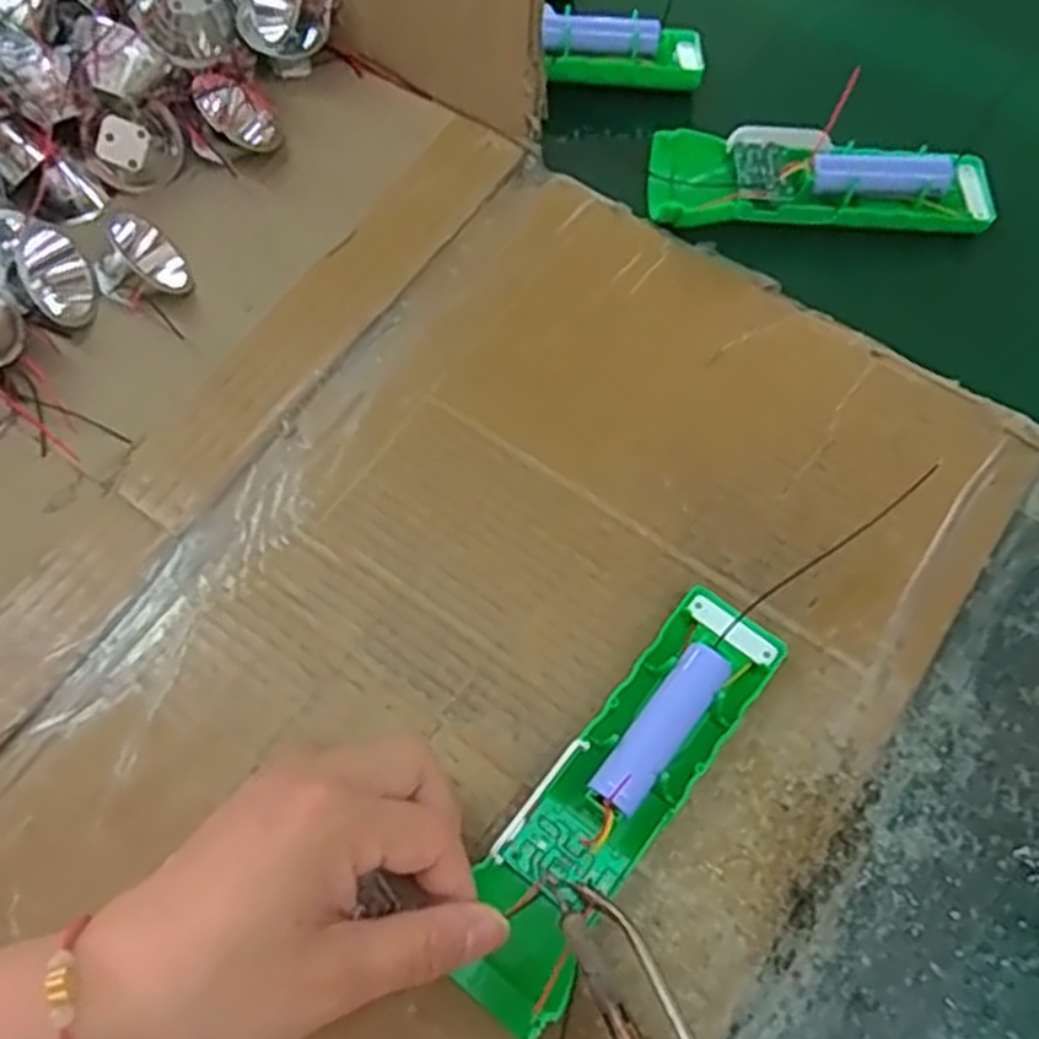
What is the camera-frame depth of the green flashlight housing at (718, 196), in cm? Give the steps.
Opposite edges: (646, 178), (989, 185)
Actual span parallel to the image plane: about 16.5 cm
Span in the image = sqrt((989 - 646)^2 + (185 - 178)^2) = 343 px
Focal length: about 930 px
Depth = focal length * actual span / span in the image = 930 * 16.5 / 343 = 44.7 cm
